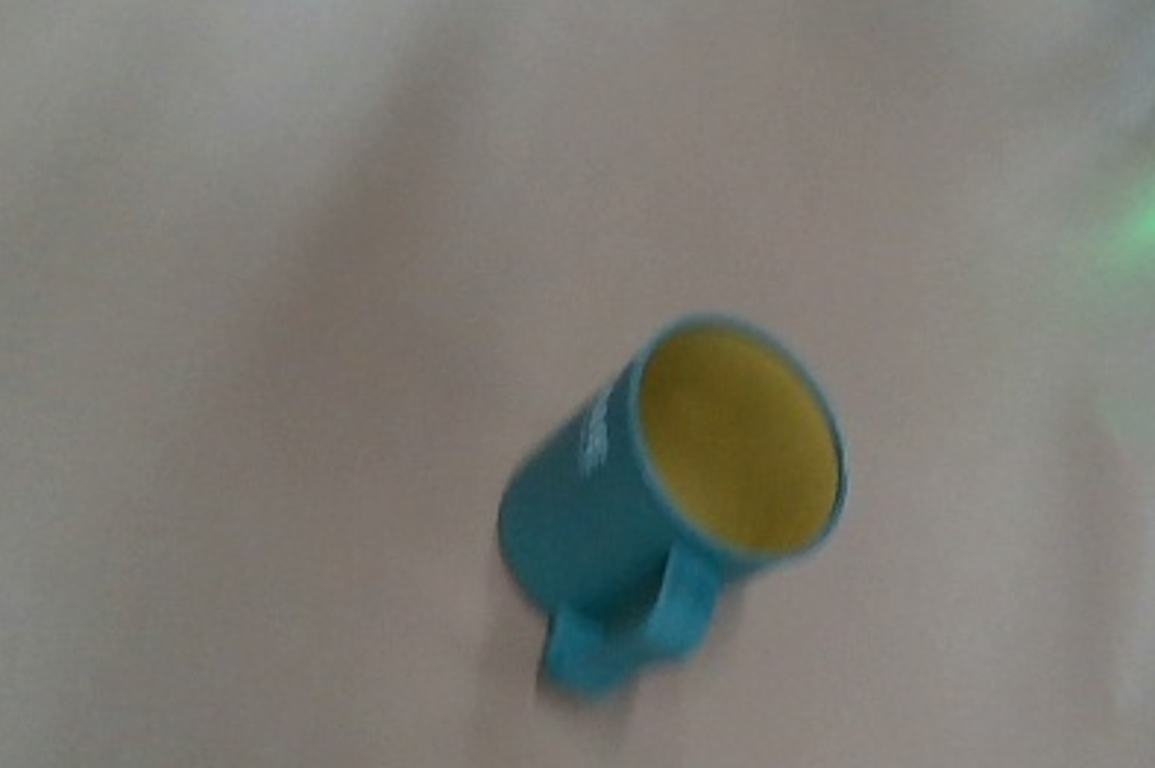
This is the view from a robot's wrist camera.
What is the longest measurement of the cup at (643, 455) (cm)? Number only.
11.6
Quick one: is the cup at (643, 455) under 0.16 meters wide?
yep
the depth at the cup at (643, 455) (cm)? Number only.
31.8
